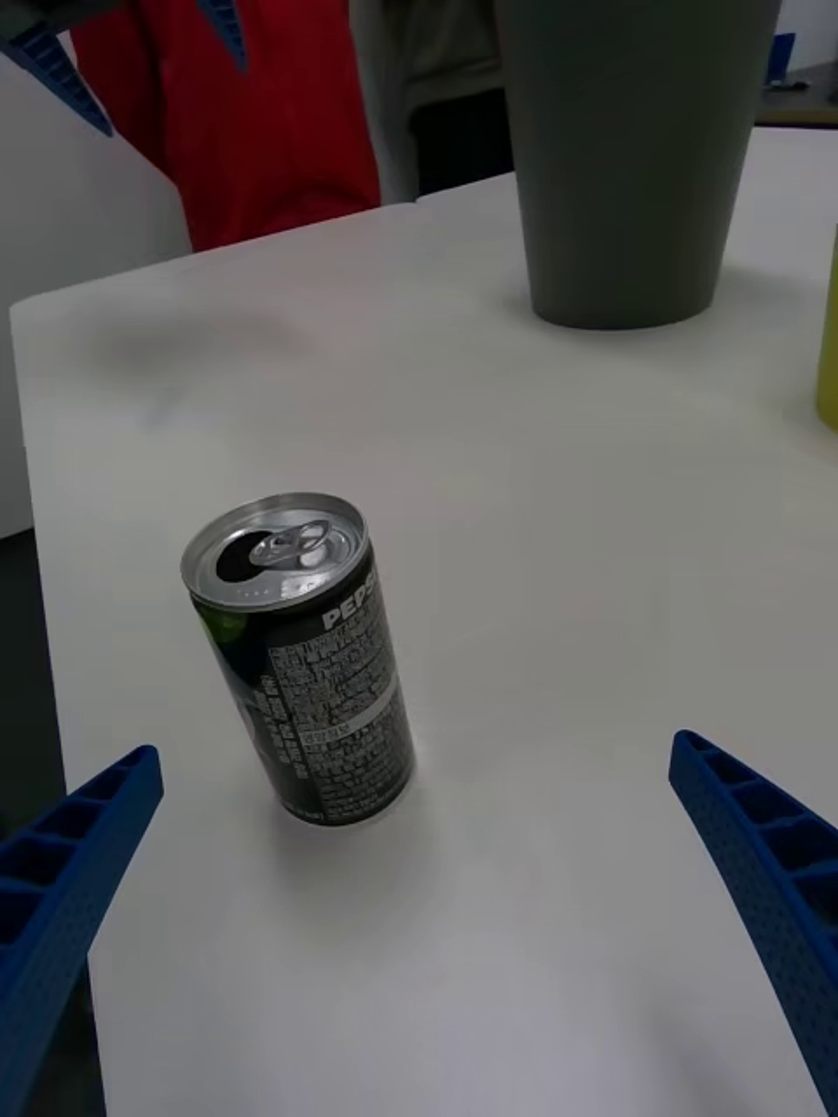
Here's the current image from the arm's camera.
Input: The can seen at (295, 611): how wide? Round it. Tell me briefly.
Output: The can seen at (295, 611) is roughly 5 cm across.
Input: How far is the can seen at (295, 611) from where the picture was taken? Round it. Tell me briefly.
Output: The distance from the camera to the can seen at (295, 611) is 17 cm.
